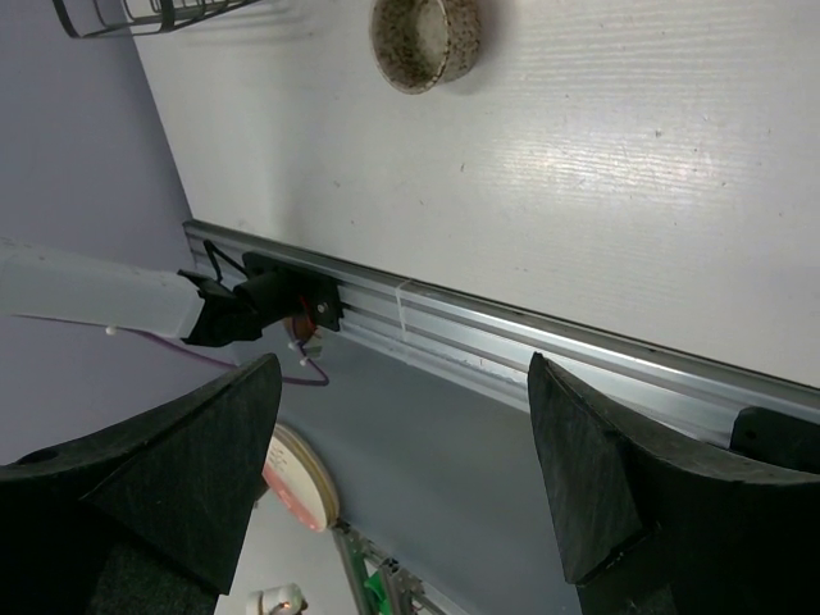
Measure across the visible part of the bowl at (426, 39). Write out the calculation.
Real span ≈ 7.4 cm
Opposite edges: (373, 46), (478, 46)
Span in the image = 478 - 373 = 105 px
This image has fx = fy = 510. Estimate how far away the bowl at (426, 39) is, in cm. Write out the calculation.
Depth = focal length · real span / span in the image = 510 · 7.4 / 105 = 35.9 cm
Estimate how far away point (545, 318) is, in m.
0.398
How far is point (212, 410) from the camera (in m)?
0.101
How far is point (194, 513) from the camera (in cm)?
9.4
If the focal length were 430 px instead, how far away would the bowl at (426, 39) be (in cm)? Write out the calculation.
Depth = focal length · real span / span in the image = 430 · 7.4 / 105 = 30.3 cm
